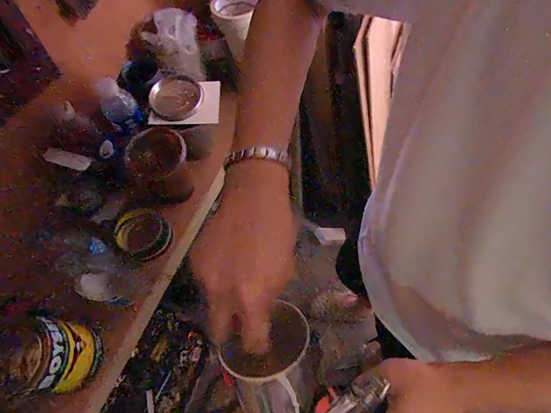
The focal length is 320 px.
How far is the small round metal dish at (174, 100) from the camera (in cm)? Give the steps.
Opposite edges: (148, 97), (201, 97)
True size ~ 9.3 cm
Apparent size = 201 - 148 = 53 px
Depth = focal length * true size / apparent size = 320 * 9.3 / 53 = 56.2 cm
